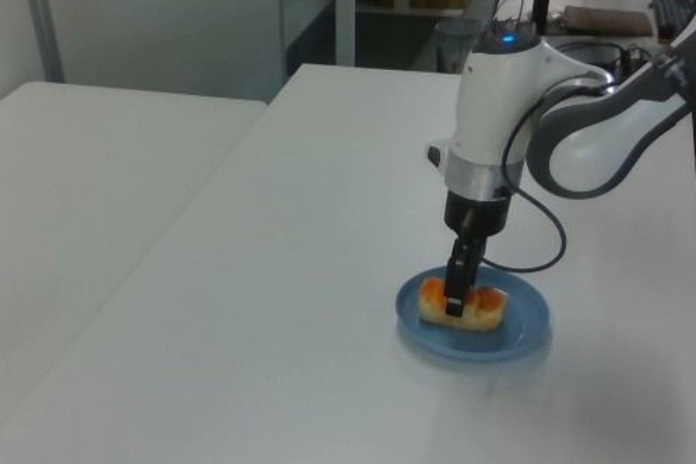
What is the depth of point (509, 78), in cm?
90.0
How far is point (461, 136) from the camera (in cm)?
96.6
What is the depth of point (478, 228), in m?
1.01
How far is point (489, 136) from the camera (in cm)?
94.1
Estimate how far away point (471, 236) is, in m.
1.02
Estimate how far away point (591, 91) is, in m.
0.88
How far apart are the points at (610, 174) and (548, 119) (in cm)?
8.2
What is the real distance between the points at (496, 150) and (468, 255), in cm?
14.1
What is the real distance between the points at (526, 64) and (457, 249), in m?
0.24
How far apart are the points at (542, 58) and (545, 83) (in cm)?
2.9
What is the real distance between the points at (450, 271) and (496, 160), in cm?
14.7
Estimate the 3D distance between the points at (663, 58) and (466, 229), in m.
0.29
